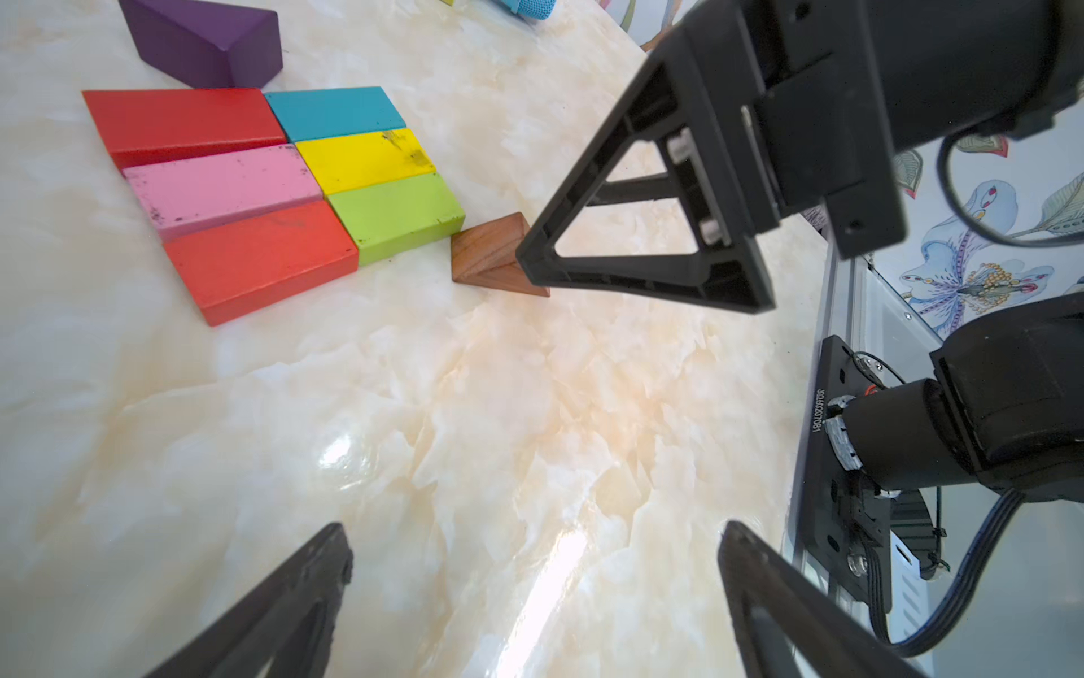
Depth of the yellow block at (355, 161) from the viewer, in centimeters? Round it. 19
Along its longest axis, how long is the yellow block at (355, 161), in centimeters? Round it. 6
